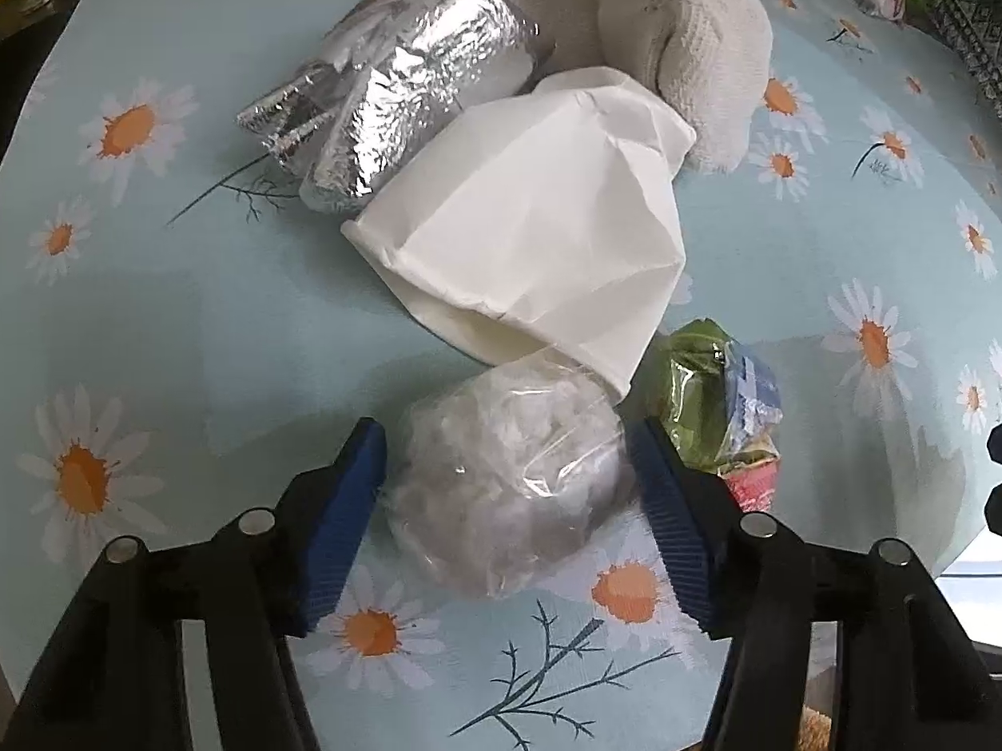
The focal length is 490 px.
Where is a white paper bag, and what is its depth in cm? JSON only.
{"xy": [543, 243], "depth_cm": 12.3}
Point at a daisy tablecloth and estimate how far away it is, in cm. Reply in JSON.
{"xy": [137, 282], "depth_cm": 12.9}
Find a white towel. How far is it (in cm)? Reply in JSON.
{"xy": [680, 18], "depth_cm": 11.2}
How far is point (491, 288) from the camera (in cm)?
12.2
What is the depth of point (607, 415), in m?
0.106
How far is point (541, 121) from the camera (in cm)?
10.8
